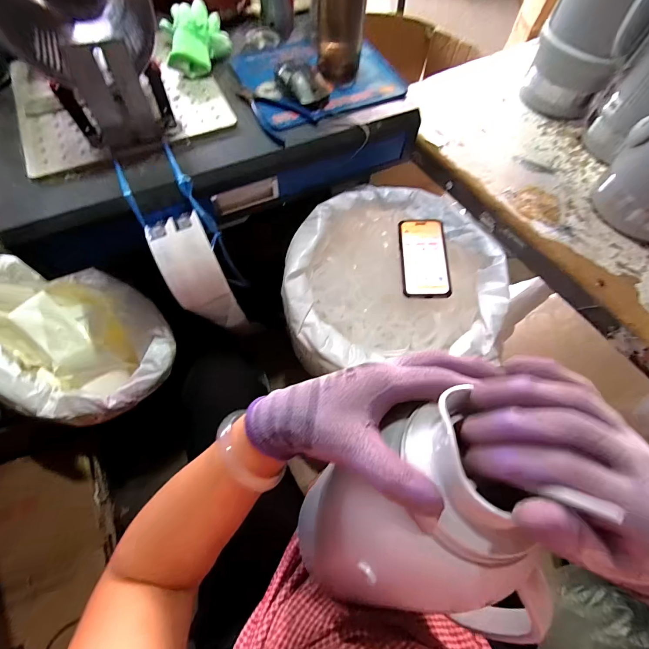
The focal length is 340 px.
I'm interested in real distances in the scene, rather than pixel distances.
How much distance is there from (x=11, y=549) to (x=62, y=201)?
0.752 metres

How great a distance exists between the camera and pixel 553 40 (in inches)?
24.20

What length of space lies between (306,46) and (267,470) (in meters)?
0.722

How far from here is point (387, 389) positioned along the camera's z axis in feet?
0.761

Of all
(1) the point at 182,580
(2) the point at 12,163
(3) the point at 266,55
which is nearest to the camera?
(1) the point at 182,580

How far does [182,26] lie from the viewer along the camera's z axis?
21.17 inches

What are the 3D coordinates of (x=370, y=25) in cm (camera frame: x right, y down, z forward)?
(16.0, -104.2, 118.8)

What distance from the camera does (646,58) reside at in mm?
527

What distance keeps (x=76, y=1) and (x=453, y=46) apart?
1.128 m

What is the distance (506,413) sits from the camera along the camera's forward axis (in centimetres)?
19.4

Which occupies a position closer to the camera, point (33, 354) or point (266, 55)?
point (266, 55)

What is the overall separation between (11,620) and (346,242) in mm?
979

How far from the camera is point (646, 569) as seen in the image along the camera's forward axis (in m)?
0.166

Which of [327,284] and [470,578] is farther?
[327,284]

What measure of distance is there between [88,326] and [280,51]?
62.7 centimetres

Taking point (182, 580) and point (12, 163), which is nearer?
point (182, 580)

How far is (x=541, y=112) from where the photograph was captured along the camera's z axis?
0.688 m

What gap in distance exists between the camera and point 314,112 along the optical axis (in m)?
0.539

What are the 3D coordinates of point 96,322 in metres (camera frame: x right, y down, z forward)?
(-0.441, -0.005, 0.659)

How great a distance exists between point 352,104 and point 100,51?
1.139 ft

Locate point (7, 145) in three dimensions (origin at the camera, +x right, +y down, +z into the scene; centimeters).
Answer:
(-43.9, -24.8, 47.1)

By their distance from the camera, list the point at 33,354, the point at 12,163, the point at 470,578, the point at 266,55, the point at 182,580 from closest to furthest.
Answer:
the point at 470,578, the point at 182,580, the point at 12,163, the point at 266,55, the point at 33,354

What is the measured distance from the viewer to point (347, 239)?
67.0 centimetres
